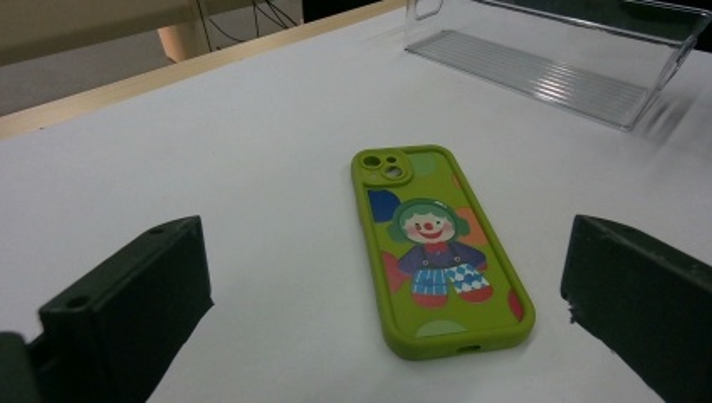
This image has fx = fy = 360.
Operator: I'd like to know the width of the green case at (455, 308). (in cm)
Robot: 7.5
